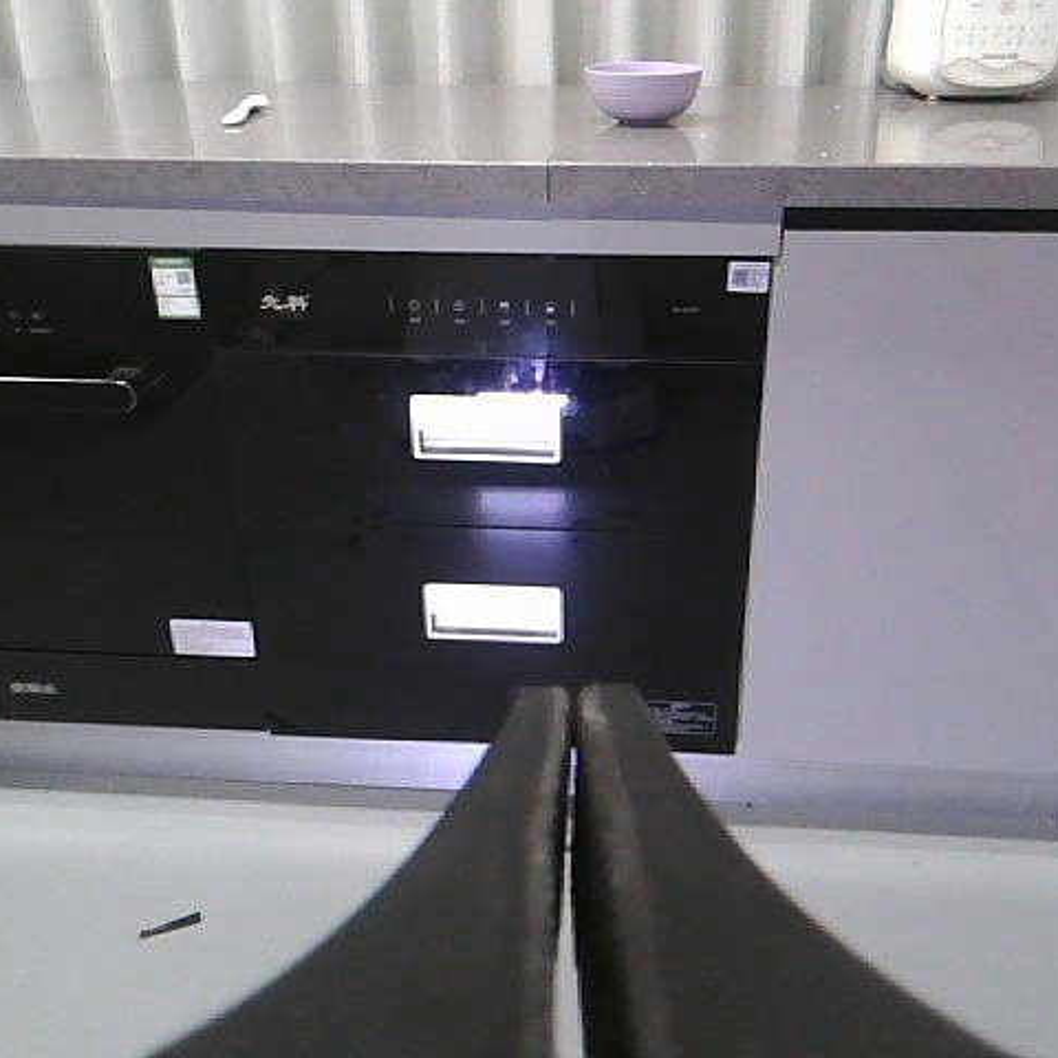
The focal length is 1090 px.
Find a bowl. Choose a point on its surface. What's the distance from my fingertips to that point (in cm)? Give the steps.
Where the fingertips would meet: pixel (579, 767), depth ≈ 12.0 cm
Bowl: pixel (644, 93), depth ≈ 119.9 cm
Forward = object depth − fingertip depth = 119.9 − 12.0 = 107.9 cm
Right of the fingertips ≈ 7.2 cm
Down from the fingertips ≈ -46.8 cm
Distance = √(forward² + right² + down²) = √(107.9² + 7.2² + (-46.8)²) = 117.8 cm
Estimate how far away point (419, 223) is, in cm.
105.6
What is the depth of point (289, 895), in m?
1.308
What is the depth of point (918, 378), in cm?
110.6
